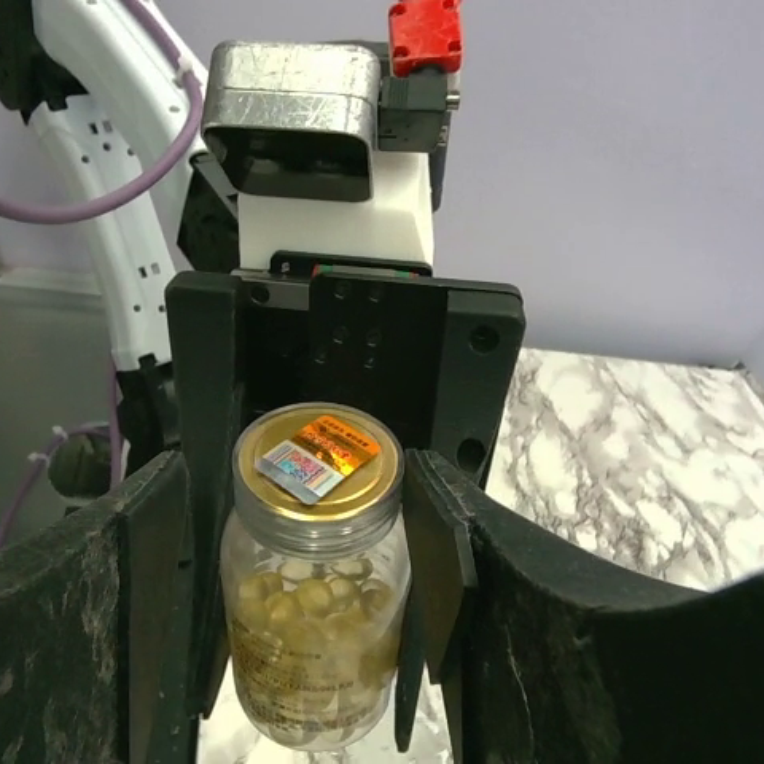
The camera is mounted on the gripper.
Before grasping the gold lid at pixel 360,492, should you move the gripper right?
yes
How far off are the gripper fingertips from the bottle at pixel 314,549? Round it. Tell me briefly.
The distance from the fingertips to the bottle at pixel 314,549 is 2 cm.
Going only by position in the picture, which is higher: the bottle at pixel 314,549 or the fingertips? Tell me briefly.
The fingertips are higher in the picture.
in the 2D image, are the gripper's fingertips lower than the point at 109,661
No.
